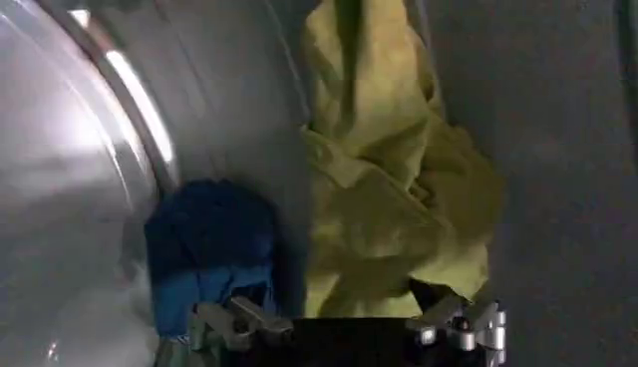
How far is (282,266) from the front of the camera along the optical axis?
1.345 ft

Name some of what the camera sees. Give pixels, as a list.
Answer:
- clothes (390, 200)
- smaller dark blue garment (209, 249)

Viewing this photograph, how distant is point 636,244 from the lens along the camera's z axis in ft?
0.80

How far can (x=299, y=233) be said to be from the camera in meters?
0.40

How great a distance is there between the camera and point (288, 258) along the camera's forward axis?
407 millimetres
